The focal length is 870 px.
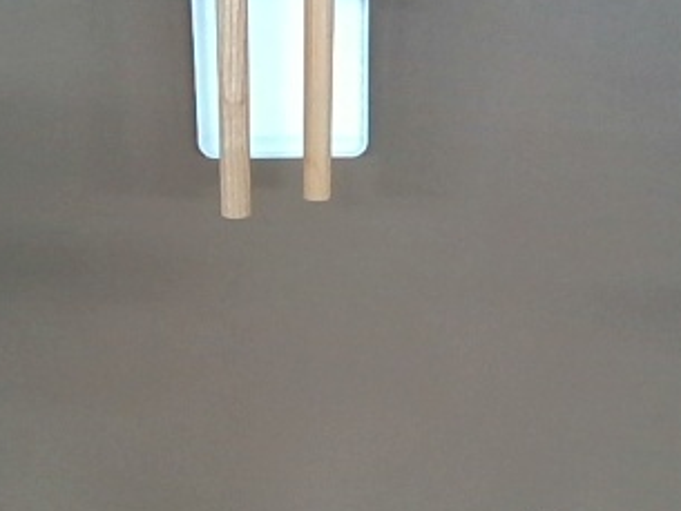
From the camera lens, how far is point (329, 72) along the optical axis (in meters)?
0.429

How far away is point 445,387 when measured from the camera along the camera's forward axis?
1.976ft

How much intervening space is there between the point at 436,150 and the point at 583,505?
288 millimetres

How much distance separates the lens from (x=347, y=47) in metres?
0.517

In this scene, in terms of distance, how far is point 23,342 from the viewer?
1.896 feet

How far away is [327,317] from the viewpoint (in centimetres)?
58.2

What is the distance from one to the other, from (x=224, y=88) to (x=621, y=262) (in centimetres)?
31.0

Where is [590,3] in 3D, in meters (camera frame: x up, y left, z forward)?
(0.154, -0.153, 0.523)

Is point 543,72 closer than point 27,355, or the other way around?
point 543,72

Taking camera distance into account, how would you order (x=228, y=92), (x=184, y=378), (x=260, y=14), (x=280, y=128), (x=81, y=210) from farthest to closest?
(x=184, y=378)
(x=81, y=210)
(x=280, y=128)
(x=260, y=14)
(x=228, y=92)

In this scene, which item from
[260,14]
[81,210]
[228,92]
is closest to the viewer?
[228,92]

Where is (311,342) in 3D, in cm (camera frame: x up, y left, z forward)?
(-5.8, 2.0, 58.7)

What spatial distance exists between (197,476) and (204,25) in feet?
1.024

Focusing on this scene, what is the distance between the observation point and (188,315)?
577mm

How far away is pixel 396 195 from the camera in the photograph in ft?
1.826

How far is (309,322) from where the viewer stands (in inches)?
22.93

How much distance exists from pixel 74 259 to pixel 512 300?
29.0cm

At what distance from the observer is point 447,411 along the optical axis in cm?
60.8

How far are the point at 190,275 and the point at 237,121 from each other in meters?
0.185

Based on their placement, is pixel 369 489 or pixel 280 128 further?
pixel 369 489

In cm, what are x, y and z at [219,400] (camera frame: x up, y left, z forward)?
(-9.9, 8.3, 59.8)

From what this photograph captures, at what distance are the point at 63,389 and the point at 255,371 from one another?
0.131m

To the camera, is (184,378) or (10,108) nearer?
(10,108)
